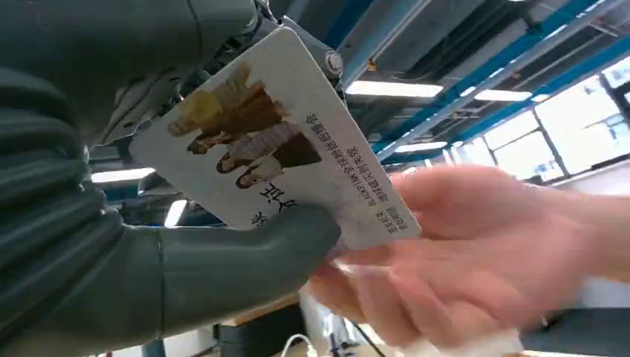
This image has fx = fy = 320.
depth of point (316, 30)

2.57m

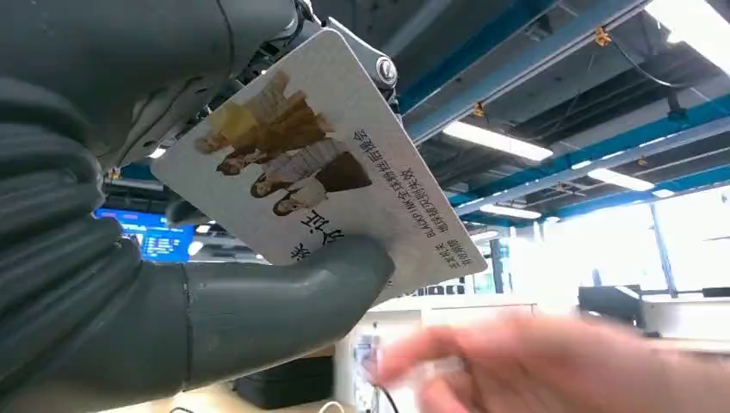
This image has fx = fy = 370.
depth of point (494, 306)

0.48m

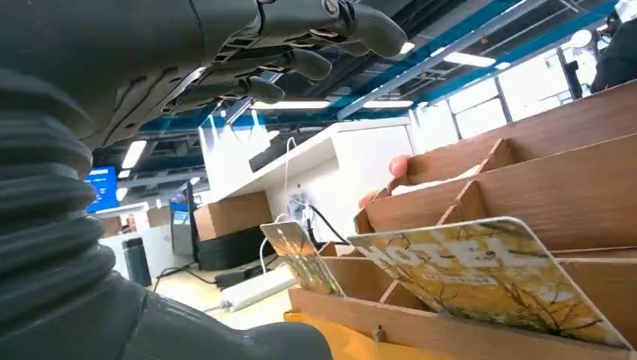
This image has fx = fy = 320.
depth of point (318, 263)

0.17m

